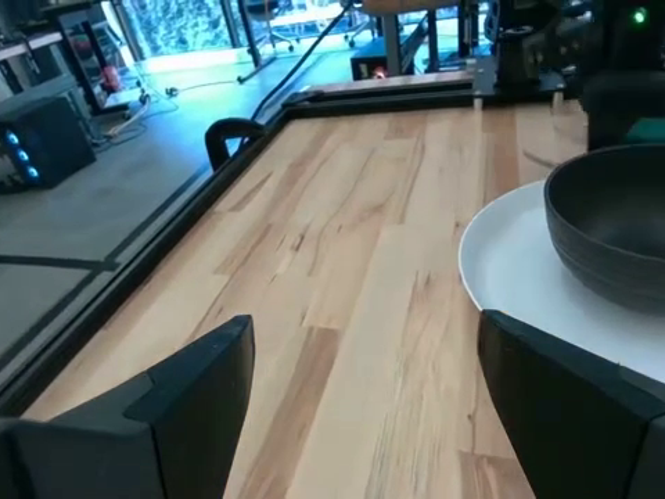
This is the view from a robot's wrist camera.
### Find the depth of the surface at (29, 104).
about 2965 mm

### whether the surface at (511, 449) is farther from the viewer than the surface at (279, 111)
no

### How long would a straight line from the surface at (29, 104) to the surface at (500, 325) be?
about 3681 mm

